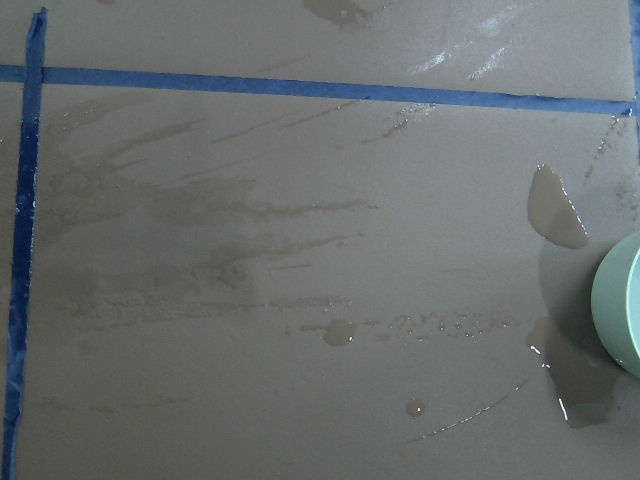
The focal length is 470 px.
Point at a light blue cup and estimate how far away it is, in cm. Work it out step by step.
Position in the image: (616, 282)
Edge pixels: (615, 245), (615, 360)
Size in the image = 360 - 245 = 115 px
Real size ≈ 7.3 cm
Distance from the camera = focal length * real size / size in the image = 470 * 7.3 / 115 = 29.8 cm
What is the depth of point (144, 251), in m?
0.272
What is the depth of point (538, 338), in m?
0.300
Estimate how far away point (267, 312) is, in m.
0.279
